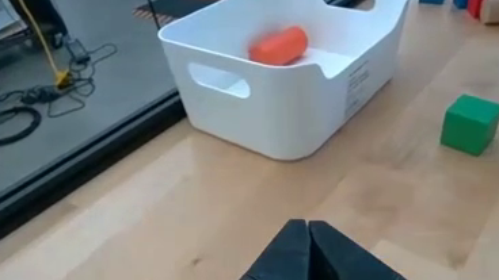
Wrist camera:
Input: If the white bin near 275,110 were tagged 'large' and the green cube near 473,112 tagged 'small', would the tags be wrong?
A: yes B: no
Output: B
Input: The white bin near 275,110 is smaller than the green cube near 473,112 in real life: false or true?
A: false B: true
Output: A
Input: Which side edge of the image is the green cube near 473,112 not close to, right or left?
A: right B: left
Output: B
